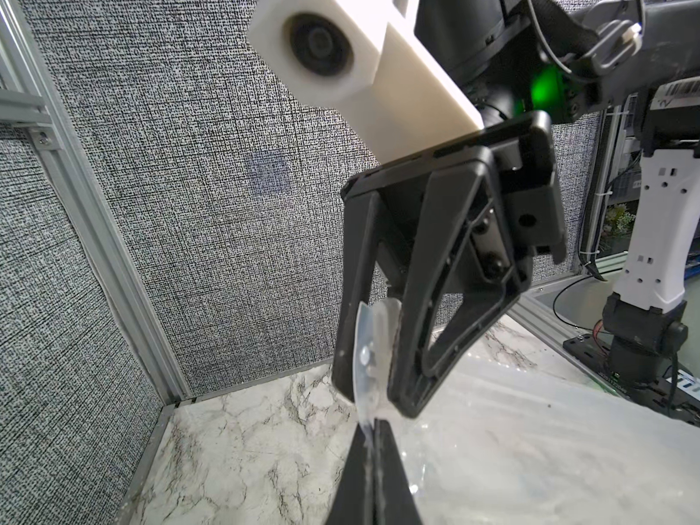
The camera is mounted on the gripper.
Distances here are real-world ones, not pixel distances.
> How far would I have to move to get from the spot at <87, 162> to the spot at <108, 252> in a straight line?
About 124mm.
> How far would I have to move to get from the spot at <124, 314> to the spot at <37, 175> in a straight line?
About 213mm.
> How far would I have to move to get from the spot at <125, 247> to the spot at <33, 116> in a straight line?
About 186mm.
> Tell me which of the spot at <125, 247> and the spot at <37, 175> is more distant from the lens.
The spot at <125, 247>.
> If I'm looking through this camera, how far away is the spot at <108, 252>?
About 476mm.
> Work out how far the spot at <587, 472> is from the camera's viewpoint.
About 340mm.
